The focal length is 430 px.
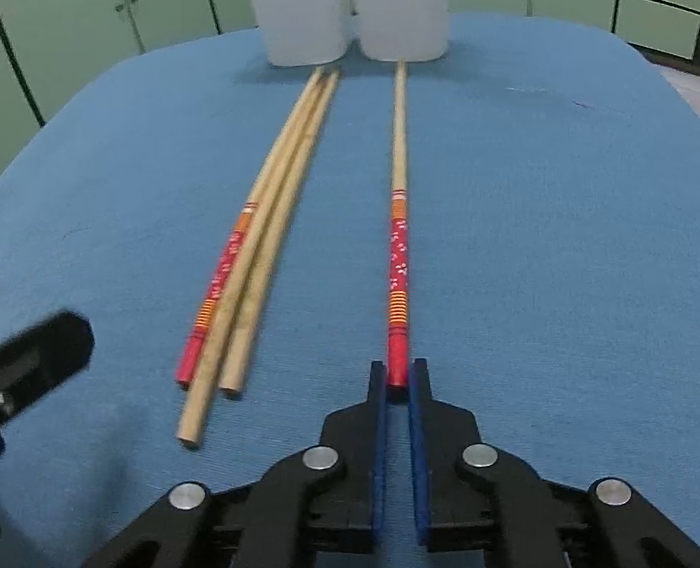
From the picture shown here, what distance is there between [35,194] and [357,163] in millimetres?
248

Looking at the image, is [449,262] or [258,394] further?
[449,262]

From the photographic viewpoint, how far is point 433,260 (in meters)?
0.158

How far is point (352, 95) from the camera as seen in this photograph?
0.251 meters

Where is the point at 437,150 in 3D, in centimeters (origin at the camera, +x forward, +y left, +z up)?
(20.1, -4.2, 6.5)

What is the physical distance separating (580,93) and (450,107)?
90mm

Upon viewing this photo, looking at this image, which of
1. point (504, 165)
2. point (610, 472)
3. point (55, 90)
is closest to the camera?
point (610, 472)

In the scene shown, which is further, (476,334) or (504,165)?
(504,165)

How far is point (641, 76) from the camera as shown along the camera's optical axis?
0.238m

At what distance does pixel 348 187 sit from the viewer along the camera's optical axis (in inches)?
7.55

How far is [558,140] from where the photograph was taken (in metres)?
0.196

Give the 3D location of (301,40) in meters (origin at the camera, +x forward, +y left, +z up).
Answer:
(0.276, 0.039, 0.175)

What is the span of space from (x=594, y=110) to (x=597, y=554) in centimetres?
24.3

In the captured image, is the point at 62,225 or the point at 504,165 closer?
the point at 504,165

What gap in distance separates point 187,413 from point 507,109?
0.718ft

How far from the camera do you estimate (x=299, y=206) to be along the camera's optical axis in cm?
18.9

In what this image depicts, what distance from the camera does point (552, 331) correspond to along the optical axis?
130mm

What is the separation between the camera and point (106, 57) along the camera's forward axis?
1.209 metres

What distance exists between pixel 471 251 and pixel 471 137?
0.264 ft

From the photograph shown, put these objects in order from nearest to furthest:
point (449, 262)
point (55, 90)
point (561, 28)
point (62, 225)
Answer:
point (449, 262) → point (62, 225) → point (561, 28) → point (55, 90)

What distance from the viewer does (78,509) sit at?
0.371ft

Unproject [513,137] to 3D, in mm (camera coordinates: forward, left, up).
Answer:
(201, -83, 75)

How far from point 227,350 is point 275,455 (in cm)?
4.3
